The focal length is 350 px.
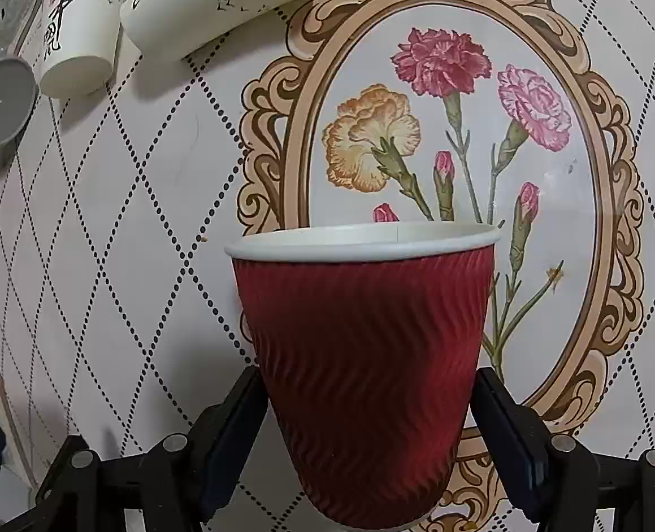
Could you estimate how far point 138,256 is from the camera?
176 mm

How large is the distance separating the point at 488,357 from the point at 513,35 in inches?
6.78

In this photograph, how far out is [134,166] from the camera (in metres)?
0.17

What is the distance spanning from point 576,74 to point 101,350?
0.33 metres

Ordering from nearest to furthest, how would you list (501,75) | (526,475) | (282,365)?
(526,475), (282,365), (501,75)

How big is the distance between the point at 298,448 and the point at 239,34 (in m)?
0.20

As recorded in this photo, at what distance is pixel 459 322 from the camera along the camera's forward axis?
7.8 centimetres

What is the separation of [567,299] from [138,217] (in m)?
0.23

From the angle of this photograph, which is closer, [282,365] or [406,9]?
[282,365]

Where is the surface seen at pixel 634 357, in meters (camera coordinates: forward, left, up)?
(0.133, -0.170, -0.050)

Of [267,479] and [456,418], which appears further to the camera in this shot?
[267,479]

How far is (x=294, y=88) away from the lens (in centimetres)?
15.8

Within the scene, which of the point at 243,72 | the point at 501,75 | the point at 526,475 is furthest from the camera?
the point at 243,72

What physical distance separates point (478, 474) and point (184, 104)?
25.9 centimetres

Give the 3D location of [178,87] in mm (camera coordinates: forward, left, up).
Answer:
(169, 89, 103)

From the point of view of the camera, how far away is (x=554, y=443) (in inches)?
2.42

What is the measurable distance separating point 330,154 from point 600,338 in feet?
0.55

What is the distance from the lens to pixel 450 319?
7.6cm

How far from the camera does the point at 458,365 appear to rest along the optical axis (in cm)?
8.2

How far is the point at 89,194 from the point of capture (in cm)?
18.2

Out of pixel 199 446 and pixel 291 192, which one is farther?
pixel 291 192

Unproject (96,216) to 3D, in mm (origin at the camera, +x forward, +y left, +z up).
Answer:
(181, 145, 32)

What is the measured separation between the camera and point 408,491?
3.48 inches
